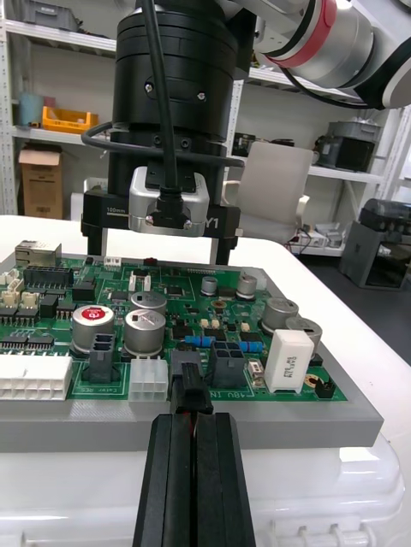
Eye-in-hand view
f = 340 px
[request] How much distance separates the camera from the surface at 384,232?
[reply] 261.7 centimeters or so.
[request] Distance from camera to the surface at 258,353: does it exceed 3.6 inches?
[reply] yes
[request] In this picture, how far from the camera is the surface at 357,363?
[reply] That's 43.4 centimeters.
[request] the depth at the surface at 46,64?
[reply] I'd estimate 247.2 centimeters.
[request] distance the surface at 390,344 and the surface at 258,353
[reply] Just about 205.2 centimeters.
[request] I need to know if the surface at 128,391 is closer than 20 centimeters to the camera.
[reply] yes
